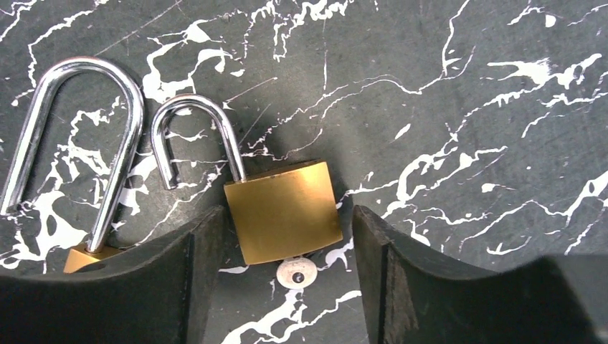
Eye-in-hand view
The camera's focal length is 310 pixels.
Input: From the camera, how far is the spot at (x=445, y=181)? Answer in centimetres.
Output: The camera is 16 centimetres from the spot at (x=445, y=181).
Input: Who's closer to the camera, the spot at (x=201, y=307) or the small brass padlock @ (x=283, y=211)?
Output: I'd say the spot at (x=201, y=307).
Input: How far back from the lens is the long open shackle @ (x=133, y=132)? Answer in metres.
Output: Maybe 0.13 metres.
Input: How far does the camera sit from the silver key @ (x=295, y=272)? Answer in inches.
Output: Approximately 6 inches.
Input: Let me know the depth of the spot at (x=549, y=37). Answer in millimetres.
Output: Roughly 159 millimetres.
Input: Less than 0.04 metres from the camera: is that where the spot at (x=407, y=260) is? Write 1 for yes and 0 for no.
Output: 0
